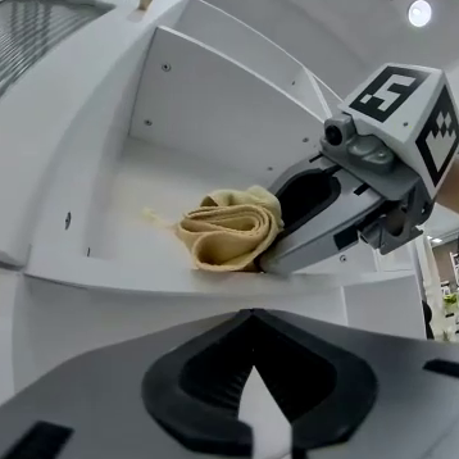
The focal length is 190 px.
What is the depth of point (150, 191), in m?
0.36
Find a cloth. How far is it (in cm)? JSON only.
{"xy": [230, 228], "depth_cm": 13.1}
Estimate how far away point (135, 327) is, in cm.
26.3
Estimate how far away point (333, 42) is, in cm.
272.0
